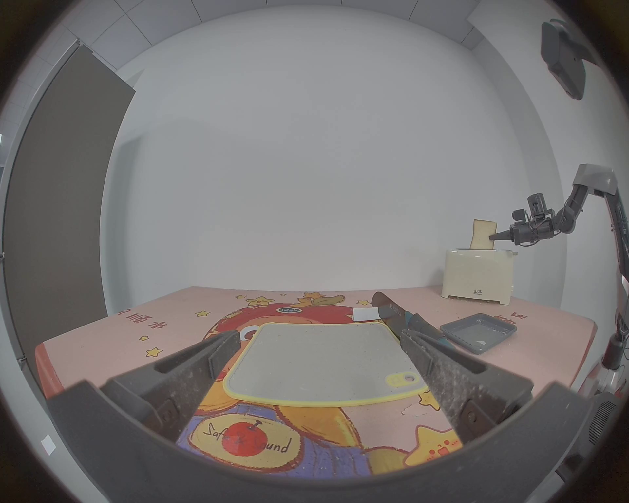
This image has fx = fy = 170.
- Find the distance between the cutting board at x=321, y=364 and the camera. Report lengths in inches.
- About 8.4 in from the camera.
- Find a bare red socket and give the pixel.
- I can't tell, because I don't see any bare red socket.
